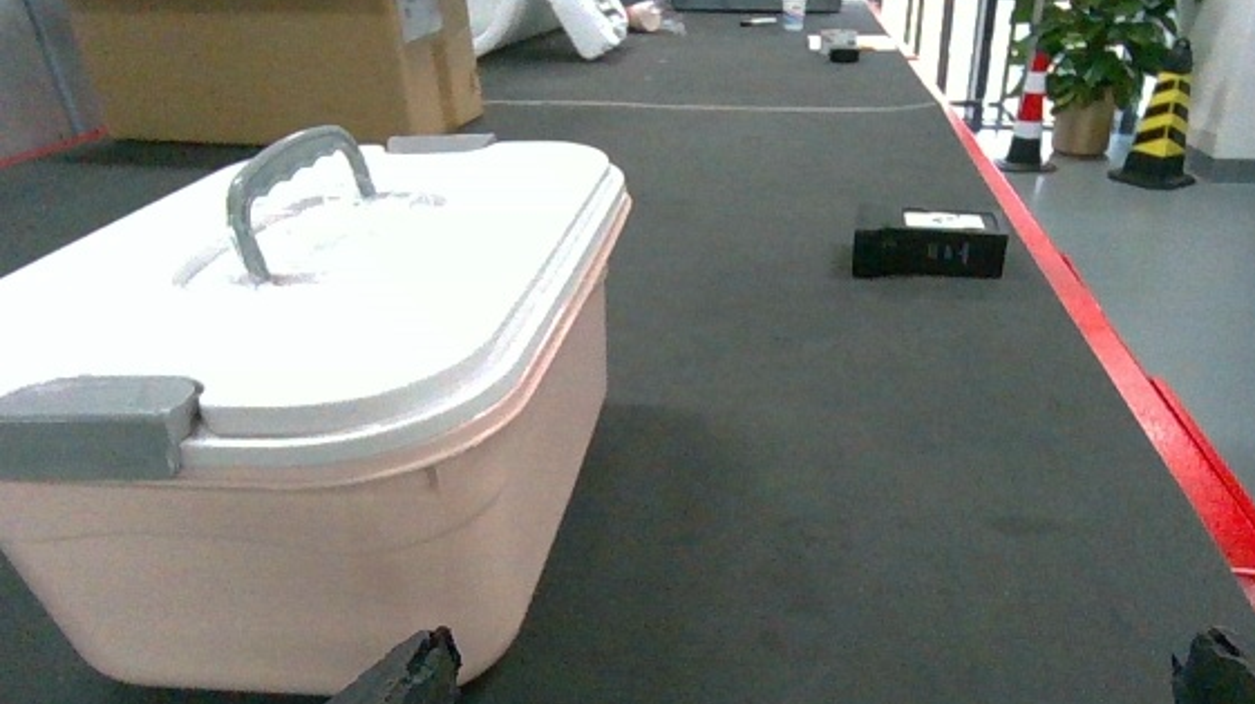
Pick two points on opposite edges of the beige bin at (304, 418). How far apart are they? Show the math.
Real span ≈ 24.8 cm
Endpoints: (290, 692), (320, 129)
Span in the image = √((320 − 290)² + (692 − 129)²) = 564 px
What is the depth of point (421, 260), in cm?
37.2
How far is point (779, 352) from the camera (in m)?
0.688
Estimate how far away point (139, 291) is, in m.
0.351
